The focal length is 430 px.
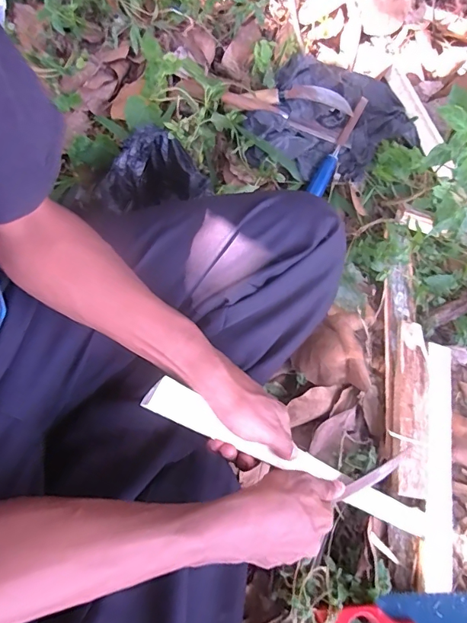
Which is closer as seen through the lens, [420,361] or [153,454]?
[153,454]

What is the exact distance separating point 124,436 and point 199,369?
120 mm

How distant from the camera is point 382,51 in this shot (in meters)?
0.681

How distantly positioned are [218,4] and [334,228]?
49.1 cm

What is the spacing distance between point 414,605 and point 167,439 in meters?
0.319

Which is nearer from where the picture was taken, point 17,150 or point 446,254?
point 17,150

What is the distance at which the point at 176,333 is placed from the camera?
402mm

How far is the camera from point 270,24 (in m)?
0.699

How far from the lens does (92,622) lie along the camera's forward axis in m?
0.378

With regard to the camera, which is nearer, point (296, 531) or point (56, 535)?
point (56, 535)

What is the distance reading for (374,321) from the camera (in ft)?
1.973

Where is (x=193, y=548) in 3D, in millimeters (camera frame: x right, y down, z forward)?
(-30, 178, 356)

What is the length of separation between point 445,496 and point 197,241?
427 millimetres

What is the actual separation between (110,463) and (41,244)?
0.225m

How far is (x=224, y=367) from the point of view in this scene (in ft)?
1.342

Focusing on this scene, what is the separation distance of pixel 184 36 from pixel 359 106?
30.2 centimetres

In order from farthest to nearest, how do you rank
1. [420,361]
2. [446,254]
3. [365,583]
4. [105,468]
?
[446,254], [420,361], [365,583], [105,468]

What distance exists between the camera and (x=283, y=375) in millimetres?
595

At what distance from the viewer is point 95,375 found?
18.24 inches

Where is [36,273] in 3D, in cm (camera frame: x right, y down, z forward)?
(-17.4, -3.7, 38.8)

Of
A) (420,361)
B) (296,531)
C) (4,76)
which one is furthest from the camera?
(420,361)

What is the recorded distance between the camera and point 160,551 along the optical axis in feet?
1.133

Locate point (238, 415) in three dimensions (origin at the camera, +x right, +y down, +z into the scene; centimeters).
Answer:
(0.5, 8.9, 40.1)
